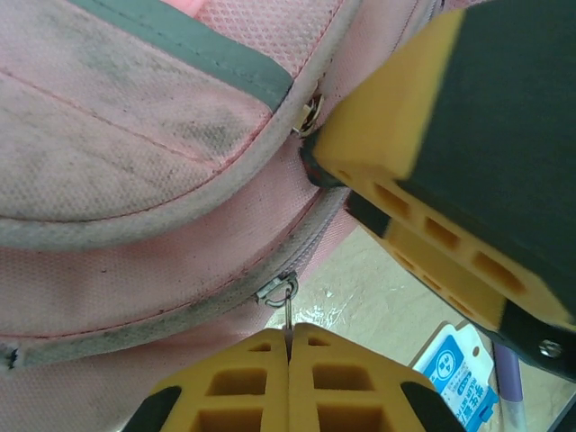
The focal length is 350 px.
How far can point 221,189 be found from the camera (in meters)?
0.077

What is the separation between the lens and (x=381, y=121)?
6.4 cm

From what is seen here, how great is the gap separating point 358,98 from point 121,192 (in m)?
0.054

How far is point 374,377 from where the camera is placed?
0.065m

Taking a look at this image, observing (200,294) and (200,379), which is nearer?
(200,379)

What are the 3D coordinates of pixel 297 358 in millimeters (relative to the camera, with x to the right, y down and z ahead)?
(3, 30, 72)

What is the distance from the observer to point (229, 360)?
0.241 feet

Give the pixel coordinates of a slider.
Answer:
[277, 289]

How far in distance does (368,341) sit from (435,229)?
0.553ft

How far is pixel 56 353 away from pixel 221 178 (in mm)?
55

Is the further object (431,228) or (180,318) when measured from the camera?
(180,318)

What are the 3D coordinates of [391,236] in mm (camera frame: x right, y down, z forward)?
(37, 8, 123)

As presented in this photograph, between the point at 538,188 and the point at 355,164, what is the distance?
0.029 metres

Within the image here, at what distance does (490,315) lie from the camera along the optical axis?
107 mm

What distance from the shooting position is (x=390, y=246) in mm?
123

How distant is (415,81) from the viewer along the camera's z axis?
6.1 cm

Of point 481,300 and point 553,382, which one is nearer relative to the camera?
point 481,300

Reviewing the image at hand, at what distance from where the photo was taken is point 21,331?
7.6cm
